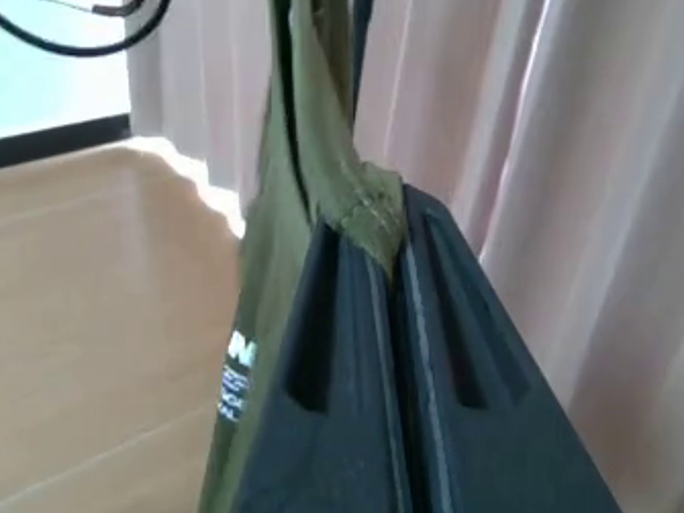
Q: i need the depth for the spot at pixel 54,352
Don't use digits.
A: one hundred thirty-three centimetres
Q: How far is the spot at pixel 219,121 from me, looking through this camera? Don't use digits.
A: one hundred forty-five centimetres
Q: Is the spot at pixel 640,11 further back in the scene than the spot at pixel 440,39? Reply YES or NO.
A: NO
Q: Say how far the spot at pixel 552,154 is from the spot at pixel 625,119. Don't use digits.
A: ten centimetres
Q: I need to know which is nearer the camera, the spot at pixel 223,278 or the spot at pixel 625,119.
A: the spot at pixel 625,119
Q: quick q: the spot at pixel 552,154 under 30 centimetres from the cam? Reply YES or NO.
A: NO
